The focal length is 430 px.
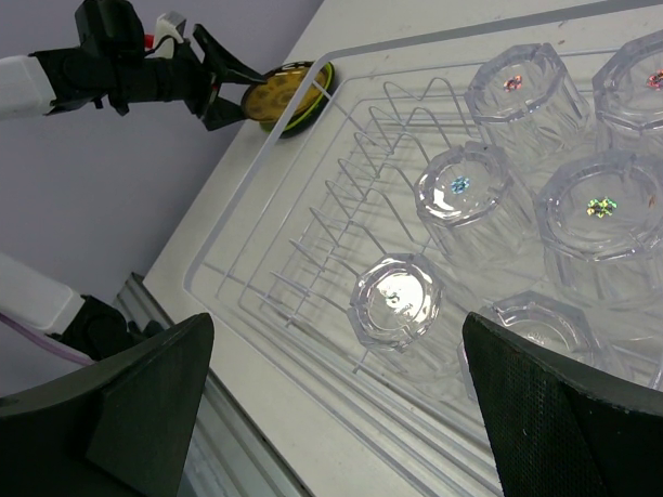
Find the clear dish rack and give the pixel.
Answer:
(252, 178)

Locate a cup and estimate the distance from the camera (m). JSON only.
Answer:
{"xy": [394, 300], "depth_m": 0.260}

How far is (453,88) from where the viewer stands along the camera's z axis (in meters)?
0.491

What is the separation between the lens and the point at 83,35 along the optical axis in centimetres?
52.0

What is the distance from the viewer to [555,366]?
0.308ft

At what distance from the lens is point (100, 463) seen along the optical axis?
0.258 feet

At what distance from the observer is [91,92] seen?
511 mm

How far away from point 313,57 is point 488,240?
631 mm

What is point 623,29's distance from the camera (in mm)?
379

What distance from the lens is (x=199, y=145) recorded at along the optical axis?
832 mm

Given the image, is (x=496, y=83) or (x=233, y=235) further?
(x=233, y=235)

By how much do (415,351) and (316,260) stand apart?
0.859 feet

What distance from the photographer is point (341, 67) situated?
688mm

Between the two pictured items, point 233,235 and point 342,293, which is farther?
point 233,235

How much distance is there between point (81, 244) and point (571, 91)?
2.549ft

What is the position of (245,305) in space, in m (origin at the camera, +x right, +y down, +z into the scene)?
(-0.111, 0.074, 0.549)

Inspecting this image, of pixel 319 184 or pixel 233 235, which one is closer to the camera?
pixel 319 184

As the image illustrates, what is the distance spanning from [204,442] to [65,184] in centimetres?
50.8

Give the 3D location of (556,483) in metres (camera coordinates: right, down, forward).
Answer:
(0.047, 0.049, 0.085)
